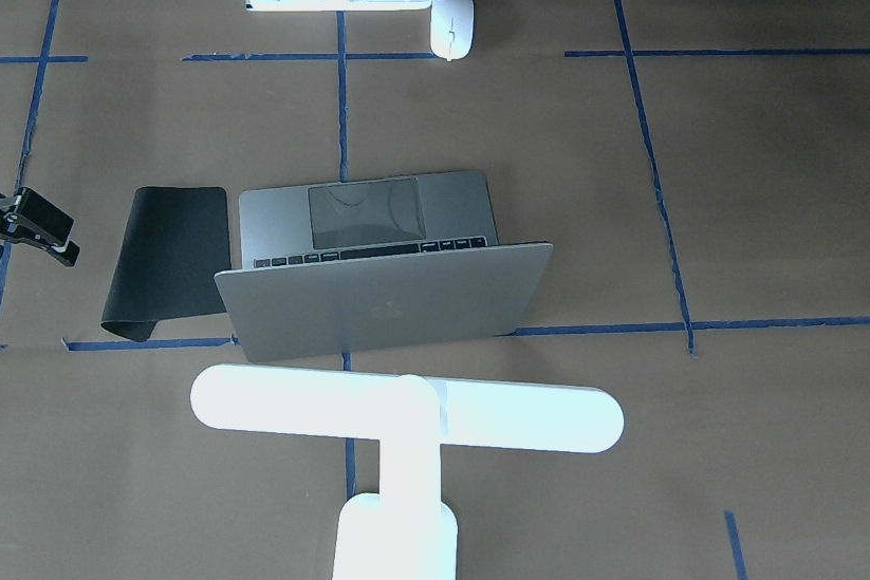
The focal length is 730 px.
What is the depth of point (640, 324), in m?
0.855
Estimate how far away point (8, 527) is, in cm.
74.1
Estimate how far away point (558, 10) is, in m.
1.055
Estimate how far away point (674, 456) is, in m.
0.798
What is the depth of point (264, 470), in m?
0.774
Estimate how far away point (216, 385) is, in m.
0.463
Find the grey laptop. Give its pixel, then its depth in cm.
(330, 269), 64.8 cm
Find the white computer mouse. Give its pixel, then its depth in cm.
(452, 15), 100.7 cm
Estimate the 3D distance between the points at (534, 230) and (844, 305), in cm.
38.1
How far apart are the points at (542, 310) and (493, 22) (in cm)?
42.9
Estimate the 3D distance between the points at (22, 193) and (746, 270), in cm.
79.5
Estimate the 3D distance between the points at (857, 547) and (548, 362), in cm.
36.9
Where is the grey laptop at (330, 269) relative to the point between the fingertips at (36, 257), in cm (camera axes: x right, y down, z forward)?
29.8, 1.1, -7.5
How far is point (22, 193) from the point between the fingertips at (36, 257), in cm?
12.1
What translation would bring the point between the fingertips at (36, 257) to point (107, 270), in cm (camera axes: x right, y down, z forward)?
1.8, 1.7, 13.1
